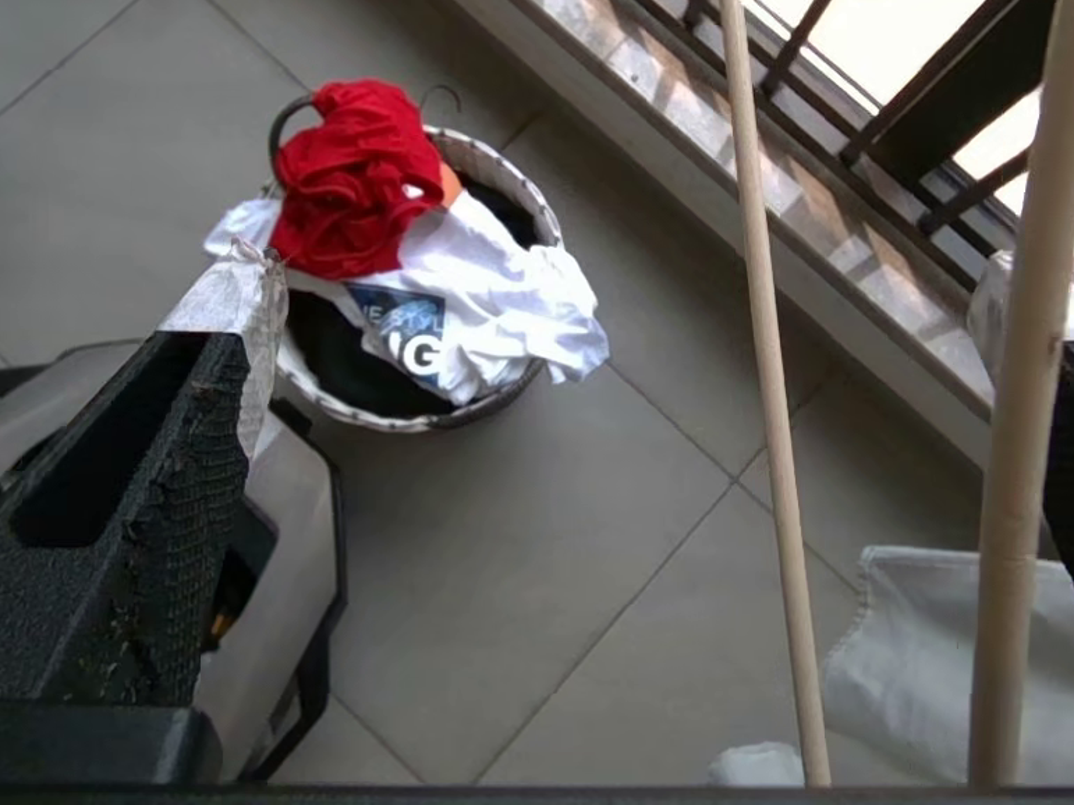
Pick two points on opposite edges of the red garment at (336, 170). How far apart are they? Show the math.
Physical size: about 16.0 cm
Edges: (293, 135), (407, 229)
Size in pixels = sqrt((407 - 293)^2 + (229 - 135)^2) = 148 px
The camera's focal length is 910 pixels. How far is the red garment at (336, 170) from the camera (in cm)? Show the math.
Depth = focal length * physical size / size in pixels = 910 * 16.0 / 148 = 98.4 cm
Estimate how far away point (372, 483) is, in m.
1.310
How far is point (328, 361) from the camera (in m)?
1.027
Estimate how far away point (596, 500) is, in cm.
131.3
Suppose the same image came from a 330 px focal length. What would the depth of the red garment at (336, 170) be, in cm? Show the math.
Depth = focal length * physical size / size in pixels = 330 * 16.0 / 148 = 35.7 cm
